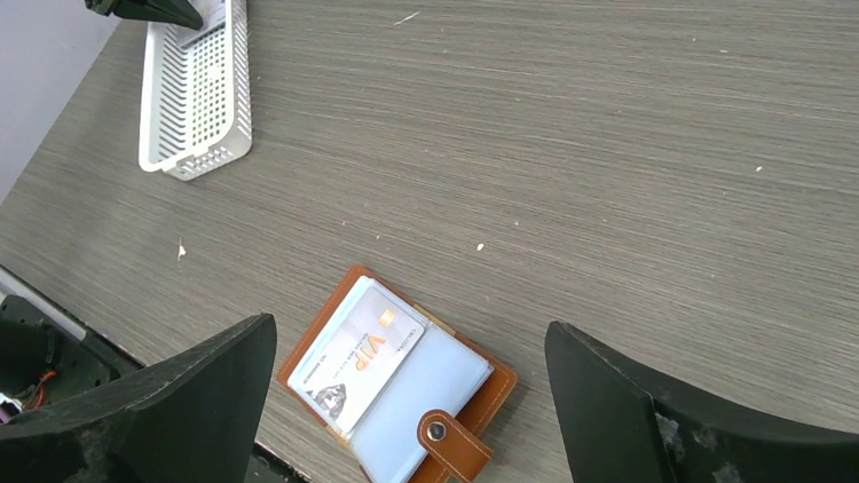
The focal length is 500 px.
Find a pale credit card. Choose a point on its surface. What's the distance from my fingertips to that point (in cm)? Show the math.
Where the fingertips would meet: at (405, 333), depth ≈ 14.9 cm
Pale credit card: at (339, 378), depth ≈ 33.5 cm
Forward = object depth - fingertip depth = 33.5 - 14.9 = 18.6 cm
Right of the fingertips ≈ -4.8 cm
Down from the fingertips ≈ 5.2 cm
Straight-line distance = √(forward² + right² + down²) = √(18.6² + (-4.8)² + 5.2²) = 19.9 cm
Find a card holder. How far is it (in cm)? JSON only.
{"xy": [457, 452], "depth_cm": 25.1}
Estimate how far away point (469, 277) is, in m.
0.336
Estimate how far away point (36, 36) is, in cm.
60.2
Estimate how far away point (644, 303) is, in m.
0.291
